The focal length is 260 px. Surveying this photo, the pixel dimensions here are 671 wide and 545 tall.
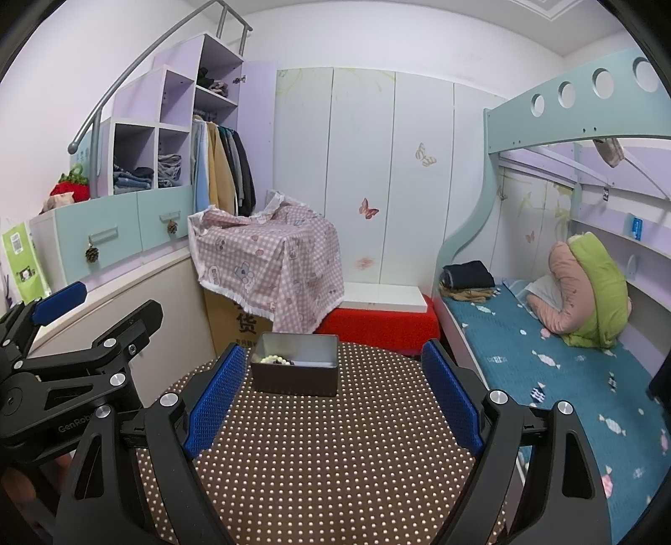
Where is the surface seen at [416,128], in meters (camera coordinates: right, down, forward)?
(0.546, -0.961, 1.382)

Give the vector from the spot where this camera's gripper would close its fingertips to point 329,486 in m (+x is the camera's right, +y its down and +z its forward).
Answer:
(-0.003, 0.223, 0.120)

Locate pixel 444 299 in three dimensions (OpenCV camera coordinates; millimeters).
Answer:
(694, 120, 1478)

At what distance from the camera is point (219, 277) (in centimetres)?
103.9

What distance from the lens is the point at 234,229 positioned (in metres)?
1.093

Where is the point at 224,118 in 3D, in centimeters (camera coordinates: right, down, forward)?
(-71.4, -109.0, 139.6)

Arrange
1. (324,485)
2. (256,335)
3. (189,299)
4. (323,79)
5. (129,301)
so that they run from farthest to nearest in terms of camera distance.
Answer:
(323,79) > (256,335) > (189,299) > (129,301) > (324,485)

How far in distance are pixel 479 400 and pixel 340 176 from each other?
64.57 inches

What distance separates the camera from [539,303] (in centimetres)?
117.4

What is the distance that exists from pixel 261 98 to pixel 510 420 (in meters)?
1.851

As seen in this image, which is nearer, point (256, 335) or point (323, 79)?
point (256, 335)

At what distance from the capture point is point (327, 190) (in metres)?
1.600

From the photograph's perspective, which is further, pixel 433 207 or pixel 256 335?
pixel 433 207

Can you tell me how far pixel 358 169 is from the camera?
5.026 feet

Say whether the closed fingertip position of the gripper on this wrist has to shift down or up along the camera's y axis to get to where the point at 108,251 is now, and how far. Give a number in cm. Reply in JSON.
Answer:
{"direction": "up", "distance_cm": 13.6}

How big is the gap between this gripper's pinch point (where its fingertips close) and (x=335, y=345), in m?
0.349

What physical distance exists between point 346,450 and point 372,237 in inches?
58.35

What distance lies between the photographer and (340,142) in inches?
58.35

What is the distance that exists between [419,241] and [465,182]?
0.520 m

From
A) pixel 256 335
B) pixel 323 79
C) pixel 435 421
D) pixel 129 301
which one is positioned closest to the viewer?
pixel 435 421

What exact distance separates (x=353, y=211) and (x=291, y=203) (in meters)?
0.402

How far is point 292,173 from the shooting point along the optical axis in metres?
1.584

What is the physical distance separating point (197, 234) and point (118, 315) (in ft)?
1.709

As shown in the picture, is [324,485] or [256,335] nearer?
[324,485]

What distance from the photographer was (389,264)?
171.9 centimetres

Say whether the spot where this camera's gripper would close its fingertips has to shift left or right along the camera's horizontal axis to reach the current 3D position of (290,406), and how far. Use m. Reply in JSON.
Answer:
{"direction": "left", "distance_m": 0.067}

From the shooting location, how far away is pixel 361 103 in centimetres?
137.1
